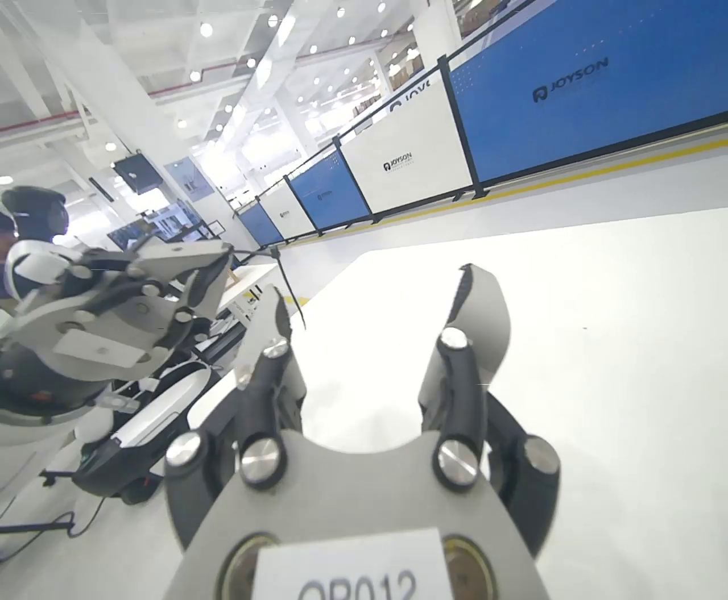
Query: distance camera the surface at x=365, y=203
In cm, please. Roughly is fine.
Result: 332 centimetres, roughly.
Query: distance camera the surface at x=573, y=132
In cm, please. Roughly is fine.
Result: 182 centimetres, roughly.
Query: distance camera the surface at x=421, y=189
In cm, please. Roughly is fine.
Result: 277 centimetres, roughly.
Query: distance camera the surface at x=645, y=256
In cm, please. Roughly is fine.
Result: 30 centimetres, roughly.
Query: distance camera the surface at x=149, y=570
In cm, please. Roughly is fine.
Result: 103 centimetres, roughly.
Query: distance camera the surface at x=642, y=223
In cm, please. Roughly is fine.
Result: 34 centimetres, roughly.
